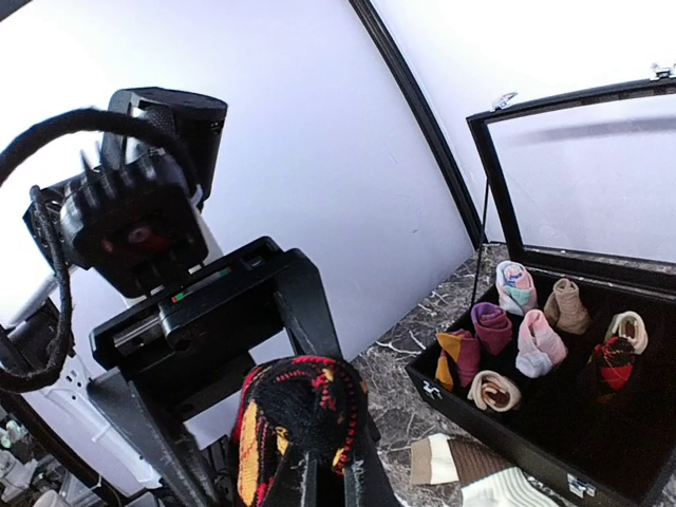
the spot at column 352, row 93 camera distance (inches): 27.3
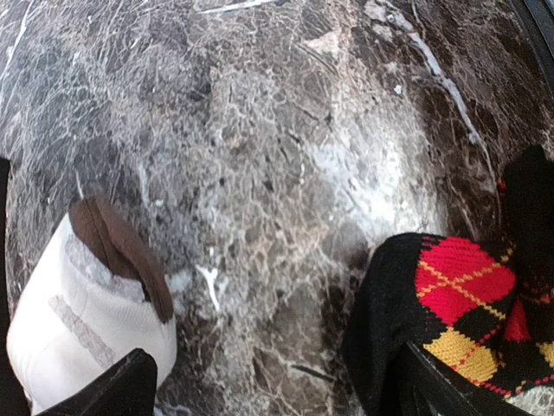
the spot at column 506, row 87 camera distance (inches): 4.1
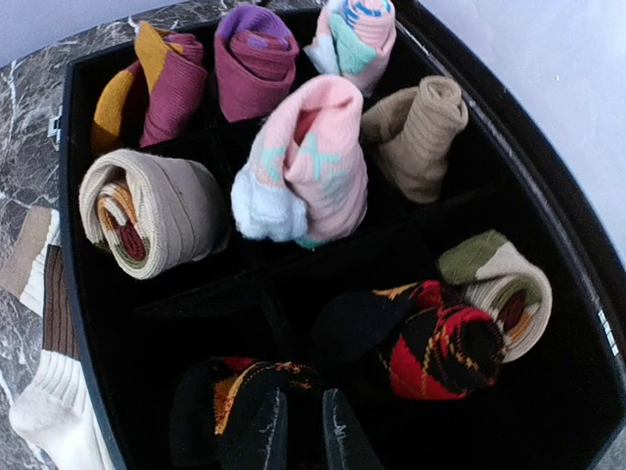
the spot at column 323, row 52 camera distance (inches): 8.1
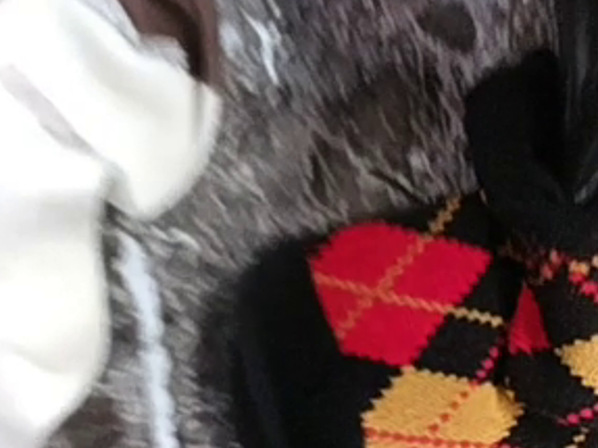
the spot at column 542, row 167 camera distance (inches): 6.2
